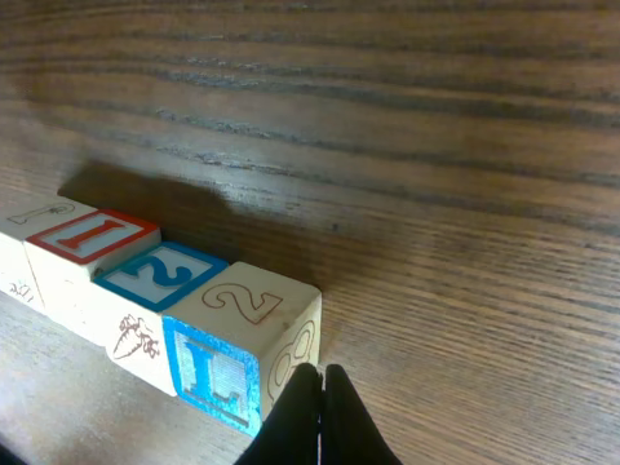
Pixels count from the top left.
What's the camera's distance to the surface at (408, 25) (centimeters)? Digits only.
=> 8
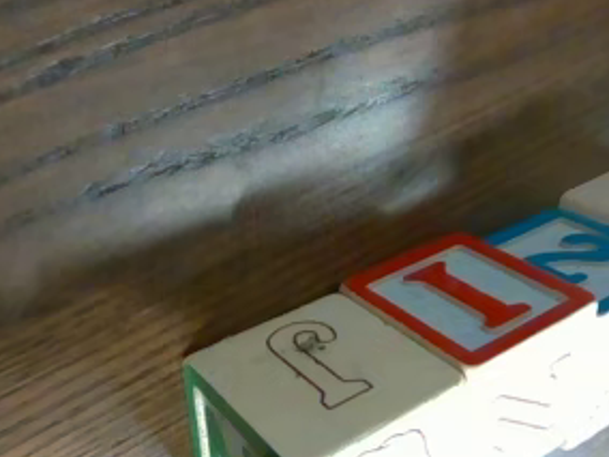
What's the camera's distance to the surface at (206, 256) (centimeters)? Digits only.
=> 10
